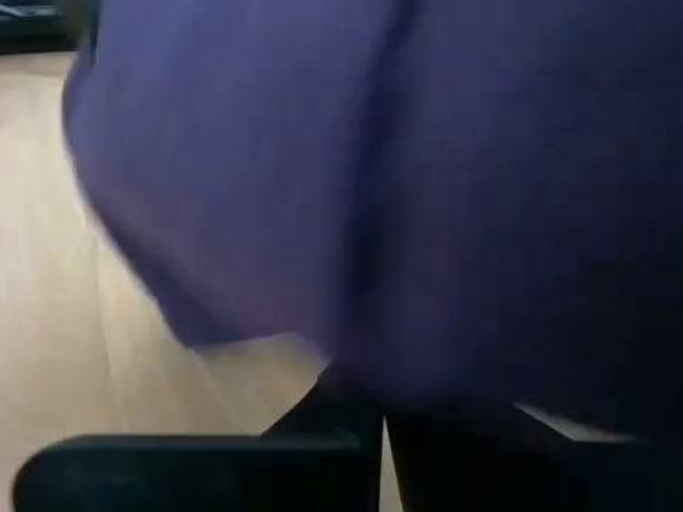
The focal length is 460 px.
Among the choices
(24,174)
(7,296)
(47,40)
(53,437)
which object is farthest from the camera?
(47,40)

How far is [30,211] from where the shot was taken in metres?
0.181

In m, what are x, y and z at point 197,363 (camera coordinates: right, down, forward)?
(-0.040, 0.029, 0.127)

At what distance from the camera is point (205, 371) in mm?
124

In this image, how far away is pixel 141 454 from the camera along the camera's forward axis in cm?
3.5

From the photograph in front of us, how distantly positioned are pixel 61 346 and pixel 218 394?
49mm

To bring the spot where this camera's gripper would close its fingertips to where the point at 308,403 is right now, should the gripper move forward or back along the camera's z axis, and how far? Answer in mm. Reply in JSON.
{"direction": "back", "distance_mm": 43}

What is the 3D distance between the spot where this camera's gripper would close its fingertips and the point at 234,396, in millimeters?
43

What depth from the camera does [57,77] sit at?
0.304 meters

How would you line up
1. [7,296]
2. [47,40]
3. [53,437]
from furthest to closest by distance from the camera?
1. [47,40]
2. [7,296]
3. [53,437]

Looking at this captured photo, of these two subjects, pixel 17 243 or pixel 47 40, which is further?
pixel 47 40

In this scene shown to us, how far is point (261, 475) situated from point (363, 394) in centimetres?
3.6

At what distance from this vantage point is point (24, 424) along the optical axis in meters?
0.110

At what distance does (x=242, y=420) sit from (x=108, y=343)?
0.047m

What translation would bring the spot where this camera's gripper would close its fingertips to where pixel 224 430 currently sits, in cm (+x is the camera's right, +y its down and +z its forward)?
(-3.9, 2.3, 0.3)

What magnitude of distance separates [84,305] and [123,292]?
1.1cm

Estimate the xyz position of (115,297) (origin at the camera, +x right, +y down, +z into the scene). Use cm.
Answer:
(-7.1, 1.3, 14.5)

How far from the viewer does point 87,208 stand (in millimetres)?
185

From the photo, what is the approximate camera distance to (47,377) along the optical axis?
0.395 ft

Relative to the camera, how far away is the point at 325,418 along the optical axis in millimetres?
62

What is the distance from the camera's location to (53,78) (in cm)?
30.1

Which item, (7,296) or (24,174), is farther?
(24,174)

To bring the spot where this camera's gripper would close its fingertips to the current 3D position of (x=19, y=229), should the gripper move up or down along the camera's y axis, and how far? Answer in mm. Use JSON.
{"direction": "up", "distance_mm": 29}

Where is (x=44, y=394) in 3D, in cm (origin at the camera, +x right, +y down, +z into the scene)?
(-7.5, 3.5, 11.7)

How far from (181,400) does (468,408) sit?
80 mm

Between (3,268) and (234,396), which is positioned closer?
(234,396)
